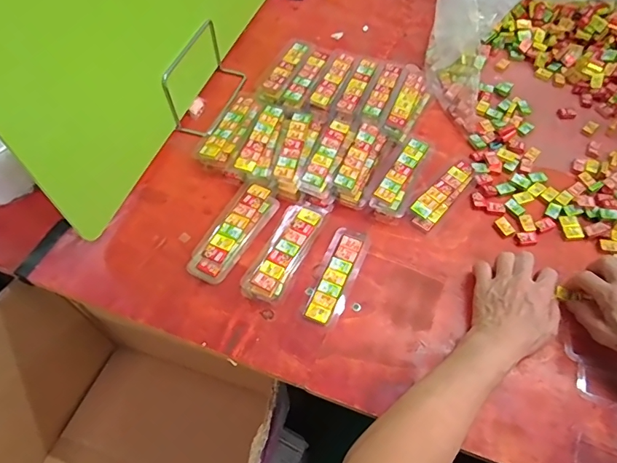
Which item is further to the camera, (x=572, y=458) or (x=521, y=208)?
(x=521, y=208)

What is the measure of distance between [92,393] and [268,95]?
1.966 ft

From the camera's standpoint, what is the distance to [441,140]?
64.9 centimetres

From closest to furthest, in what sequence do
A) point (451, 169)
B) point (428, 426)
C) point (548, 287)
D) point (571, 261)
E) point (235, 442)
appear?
point (428, 426)
point (548, 287)
point (571, 261)
point (451, 169)
point (235, 442)

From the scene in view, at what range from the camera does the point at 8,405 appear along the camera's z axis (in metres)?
0.649

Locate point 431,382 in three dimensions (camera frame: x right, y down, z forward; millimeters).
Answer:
(120, 148, 405)

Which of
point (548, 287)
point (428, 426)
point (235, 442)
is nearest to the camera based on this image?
point (428, 426)

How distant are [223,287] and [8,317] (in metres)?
0.305

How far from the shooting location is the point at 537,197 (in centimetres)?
57.8

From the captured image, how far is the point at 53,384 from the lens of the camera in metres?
0.714

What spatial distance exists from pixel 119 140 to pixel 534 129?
0.746m

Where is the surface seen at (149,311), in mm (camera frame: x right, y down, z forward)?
(-177, 91, 497)

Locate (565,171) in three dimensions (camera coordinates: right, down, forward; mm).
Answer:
(387, -90, 628)

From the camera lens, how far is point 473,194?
0.583m

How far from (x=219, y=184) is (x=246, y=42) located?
0.323m

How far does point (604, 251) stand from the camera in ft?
1.740

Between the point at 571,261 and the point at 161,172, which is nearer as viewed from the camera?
the point at 571,261

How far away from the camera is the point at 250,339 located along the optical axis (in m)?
0.479

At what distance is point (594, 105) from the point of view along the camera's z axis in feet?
2.240

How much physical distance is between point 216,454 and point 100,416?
21.7cm

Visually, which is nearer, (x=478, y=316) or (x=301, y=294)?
(x=478, y=316)

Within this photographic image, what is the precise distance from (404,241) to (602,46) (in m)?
0.524

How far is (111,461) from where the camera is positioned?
731mm
